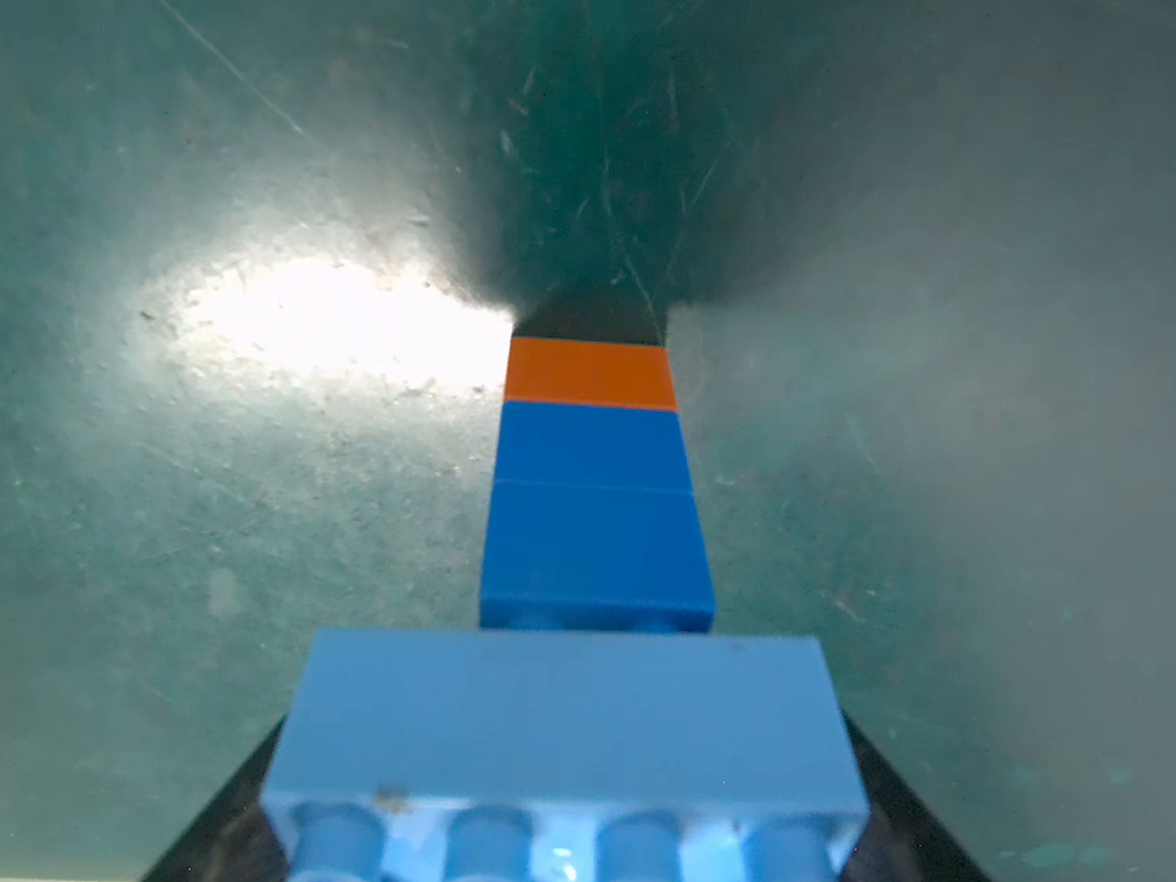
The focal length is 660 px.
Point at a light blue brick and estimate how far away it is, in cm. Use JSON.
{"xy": [572, 732], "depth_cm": 7.1}
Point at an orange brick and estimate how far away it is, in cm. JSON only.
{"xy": [559, 368], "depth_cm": 12.3}
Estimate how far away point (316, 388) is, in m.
0.142
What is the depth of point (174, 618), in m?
0.185
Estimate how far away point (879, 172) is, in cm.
11.6
